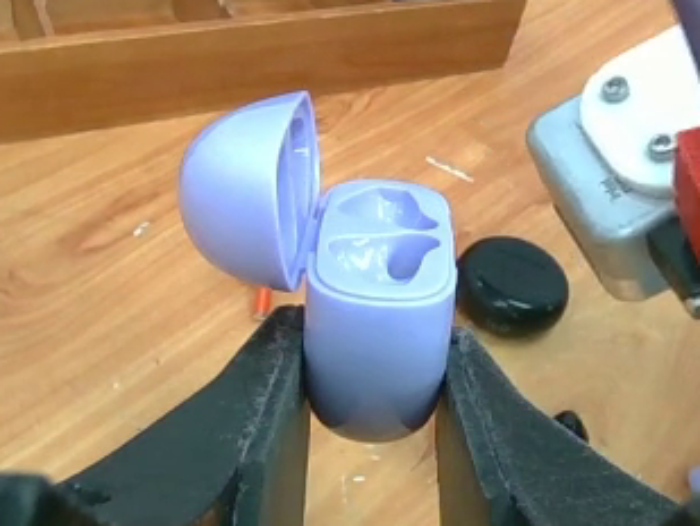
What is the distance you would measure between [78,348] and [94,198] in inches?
3.23

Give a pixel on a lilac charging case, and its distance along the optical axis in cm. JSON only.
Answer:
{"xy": [377, 323], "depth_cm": 11.2}

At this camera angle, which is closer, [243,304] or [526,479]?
[526,479]

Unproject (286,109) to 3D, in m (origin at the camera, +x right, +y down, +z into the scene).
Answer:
(-0.009, -0.021, 0.124)

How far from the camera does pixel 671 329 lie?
1.274ft

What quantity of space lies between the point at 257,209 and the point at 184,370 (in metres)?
0.225

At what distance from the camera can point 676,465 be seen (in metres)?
0.337

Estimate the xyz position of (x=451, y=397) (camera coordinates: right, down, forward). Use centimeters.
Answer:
(1.3, 1.6, 10.9)

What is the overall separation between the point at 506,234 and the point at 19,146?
0.737ft

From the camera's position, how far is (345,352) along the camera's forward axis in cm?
11.5

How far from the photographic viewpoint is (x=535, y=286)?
36.5 cm

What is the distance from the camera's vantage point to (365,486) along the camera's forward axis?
1.009 feet

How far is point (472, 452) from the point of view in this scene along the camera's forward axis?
0.300ft

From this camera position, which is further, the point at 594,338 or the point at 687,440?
the point at 594,338

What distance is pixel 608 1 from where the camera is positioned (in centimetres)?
61.6

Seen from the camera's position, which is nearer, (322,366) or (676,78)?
(322,366)

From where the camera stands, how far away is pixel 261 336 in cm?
13.4

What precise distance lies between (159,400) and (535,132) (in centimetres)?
18.6
